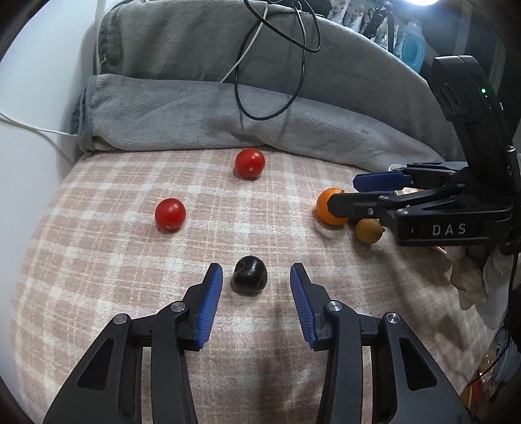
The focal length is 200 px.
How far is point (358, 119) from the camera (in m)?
0.24
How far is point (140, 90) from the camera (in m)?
0.18
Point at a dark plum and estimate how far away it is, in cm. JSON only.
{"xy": [249, 274], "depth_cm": 12.2}
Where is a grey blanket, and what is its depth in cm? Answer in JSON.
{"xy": [228, 107], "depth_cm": 21.2}
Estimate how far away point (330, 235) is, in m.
0.18
